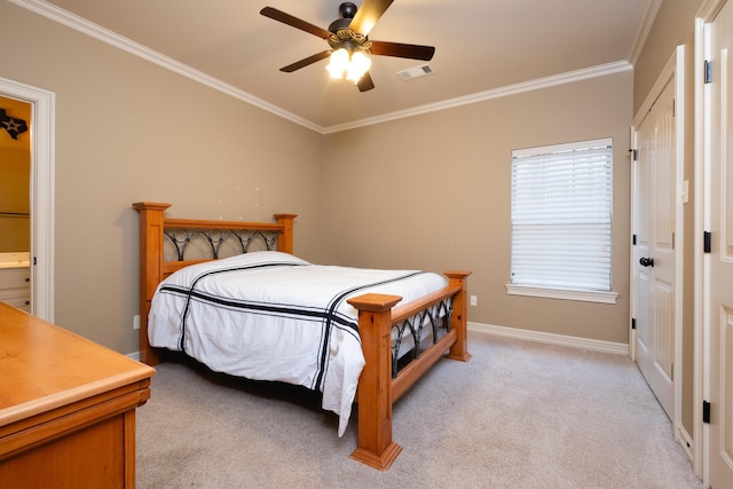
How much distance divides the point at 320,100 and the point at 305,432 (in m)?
3.41

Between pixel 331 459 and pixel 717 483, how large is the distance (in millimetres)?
1621

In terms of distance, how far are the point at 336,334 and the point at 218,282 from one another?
44.6 inches

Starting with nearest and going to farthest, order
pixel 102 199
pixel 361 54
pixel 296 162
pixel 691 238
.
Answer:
1. pixel 691 238
2. pixel 361 54
3. pixel 102 199
4. pixel 296 162

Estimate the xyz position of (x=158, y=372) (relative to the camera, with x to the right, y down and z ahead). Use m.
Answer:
(-1.64, 1.01, 2.73)

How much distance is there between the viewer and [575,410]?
215 cm

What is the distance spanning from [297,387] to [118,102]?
2.68m

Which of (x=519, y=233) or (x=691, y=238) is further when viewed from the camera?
(x=519, y=233)

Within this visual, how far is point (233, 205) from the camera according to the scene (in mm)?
3729

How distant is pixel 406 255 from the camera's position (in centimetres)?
434

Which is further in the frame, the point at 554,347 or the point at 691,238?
the point at 554,347

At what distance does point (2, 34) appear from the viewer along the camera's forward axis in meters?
2.26

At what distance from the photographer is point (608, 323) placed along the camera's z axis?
323 centimetres

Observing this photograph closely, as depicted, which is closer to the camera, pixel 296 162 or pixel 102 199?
pixel 102 199

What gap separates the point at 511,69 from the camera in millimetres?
3260

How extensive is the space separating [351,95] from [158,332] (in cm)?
299

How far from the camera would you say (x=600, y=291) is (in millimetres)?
3266

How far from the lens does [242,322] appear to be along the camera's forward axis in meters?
2.17

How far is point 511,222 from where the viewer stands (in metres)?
3.69

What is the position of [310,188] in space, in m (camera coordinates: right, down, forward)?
(-0.77, -0.78, 4.80)

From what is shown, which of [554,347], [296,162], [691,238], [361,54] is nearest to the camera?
[691,238]

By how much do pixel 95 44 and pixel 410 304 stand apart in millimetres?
3096

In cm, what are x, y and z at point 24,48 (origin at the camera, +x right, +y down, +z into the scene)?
(-232, -133, 234)
